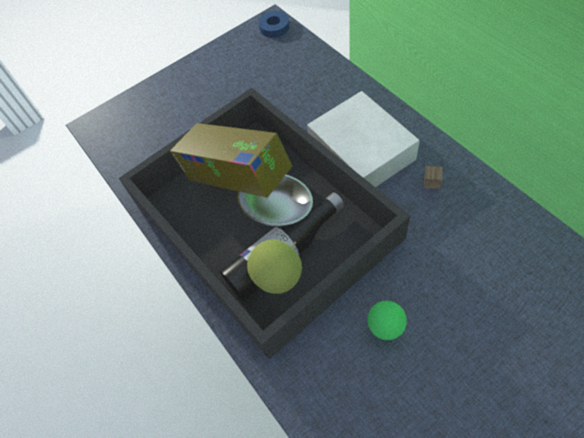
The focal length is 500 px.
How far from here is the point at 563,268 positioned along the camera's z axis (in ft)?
2.60

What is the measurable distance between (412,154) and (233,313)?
0.42 metres

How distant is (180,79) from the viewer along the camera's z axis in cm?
110.0

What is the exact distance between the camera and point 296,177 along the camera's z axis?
93.1cm

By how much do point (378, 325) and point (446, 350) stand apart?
11.3 centimetres

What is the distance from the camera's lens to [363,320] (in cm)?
78.1

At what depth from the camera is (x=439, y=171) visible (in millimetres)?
876

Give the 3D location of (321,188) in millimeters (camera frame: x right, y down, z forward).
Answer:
(53, -55, 912)

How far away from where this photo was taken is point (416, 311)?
0.78 m

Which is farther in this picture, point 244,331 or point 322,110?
point 322,110

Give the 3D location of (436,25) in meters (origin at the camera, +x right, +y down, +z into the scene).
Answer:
(0.331, -0.445, 1.158)

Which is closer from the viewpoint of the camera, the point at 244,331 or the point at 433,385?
the point at 433,385

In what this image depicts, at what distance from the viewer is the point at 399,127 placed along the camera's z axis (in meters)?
0.90

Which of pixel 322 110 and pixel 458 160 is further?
pixel 322 110

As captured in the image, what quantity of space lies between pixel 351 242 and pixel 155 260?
99.9 cm

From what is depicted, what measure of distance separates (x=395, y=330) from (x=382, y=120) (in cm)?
38.6

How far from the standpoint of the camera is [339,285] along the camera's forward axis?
2.503ft
